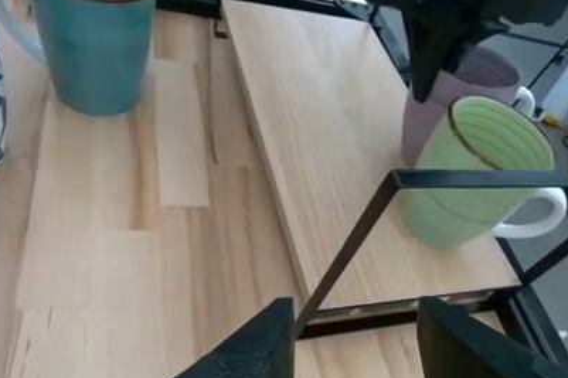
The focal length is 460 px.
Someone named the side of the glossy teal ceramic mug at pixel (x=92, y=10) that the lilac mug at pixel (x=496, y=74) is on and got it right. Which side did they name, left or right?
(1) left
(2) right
2
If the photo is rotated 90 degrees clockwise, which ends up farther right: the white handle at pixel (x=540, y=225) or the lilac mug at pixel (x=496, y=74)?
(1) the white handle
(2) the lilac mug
2
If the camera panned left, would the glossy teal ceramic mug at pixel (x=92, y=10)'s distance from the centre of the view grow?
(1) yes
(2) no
2
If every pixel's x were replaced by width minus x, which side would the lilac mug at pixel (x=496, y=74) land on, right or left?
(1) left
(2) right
1
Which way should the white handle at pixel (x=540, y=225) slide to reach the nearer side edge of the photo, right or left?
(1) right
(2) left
1
